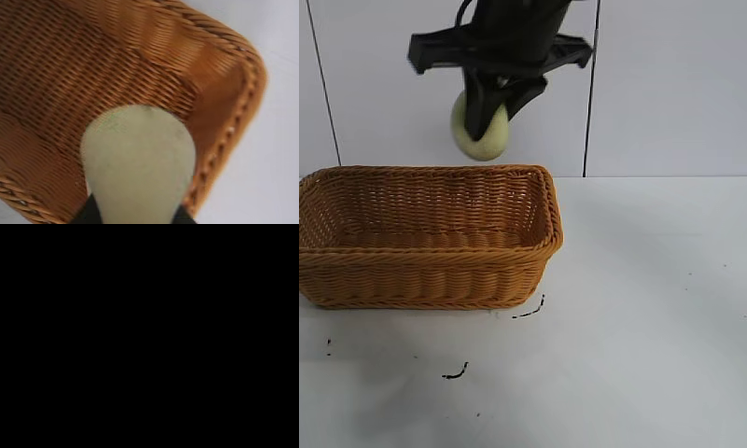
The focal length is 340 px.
1. Looking at this photo, what's the depth of the spot at pixel (30, 2)? In millimeters, please. Reply in plain English.
The camera's distance to the spot at pixel (30, 2) comes out to 305 millimetres.
2. What depth does the camera see the spot at pixel (261, 166) at? In millimeters, please. Reply in plain English.
The depth at the spot at pixel (261, 166) is 299 millimetres.
3. depth check: the spot at pixel (288, 220) vs the spot at pixel (100, 222), which is farther
Reply in plain English.
Comparing the spot at pixel (100, 222) and the spot at pixel (288, 220), the more distant object is the spot at pixel (288, 220).
